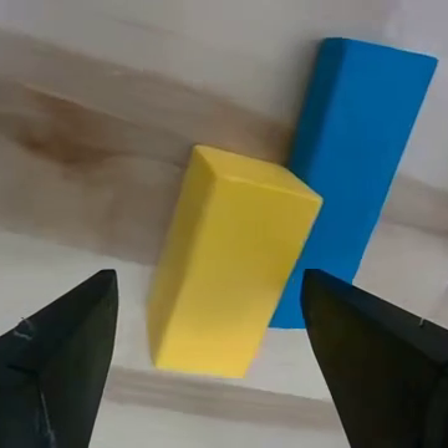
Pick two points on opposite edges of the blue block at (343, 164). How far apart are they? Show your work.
True size: about 9.0 cm
Edges: (293, 327), (381, 44)
Apparent size = sqrt((381 - 293)^2 + (327 - 44)^2) = 296 px
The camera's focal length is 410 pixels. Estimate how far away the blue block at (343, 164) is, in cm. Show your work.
Depth = focal length * true size / apparent size = 410 * 9.0 / 296 = 12.5 cm
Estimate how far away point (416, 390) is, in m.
0.07
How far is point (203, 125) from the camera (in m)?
0.12
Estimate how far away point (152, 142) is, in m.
0.12
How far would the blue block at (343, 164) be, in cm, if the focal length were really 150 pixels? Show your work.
Depth = focal length * true size / apparent size = 150 * 9.0 / 296 = 4.6 cm
